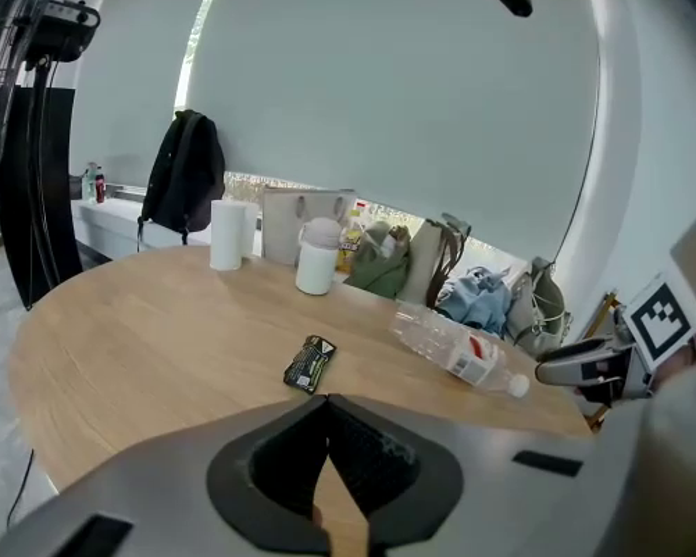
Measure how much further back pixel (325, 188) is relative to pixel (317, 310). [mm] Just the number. 393
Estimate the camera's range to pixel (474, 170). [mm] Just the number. 628
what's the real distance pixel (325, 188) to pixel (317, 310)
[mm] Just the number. 547
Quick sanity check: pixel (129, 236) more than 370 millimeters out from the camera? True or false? true
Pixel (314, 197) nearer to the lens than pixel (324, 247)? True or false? false
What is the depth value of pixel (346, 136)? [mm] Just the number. 657
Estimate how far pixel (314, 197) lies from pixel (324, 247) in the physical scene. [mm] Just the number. 275
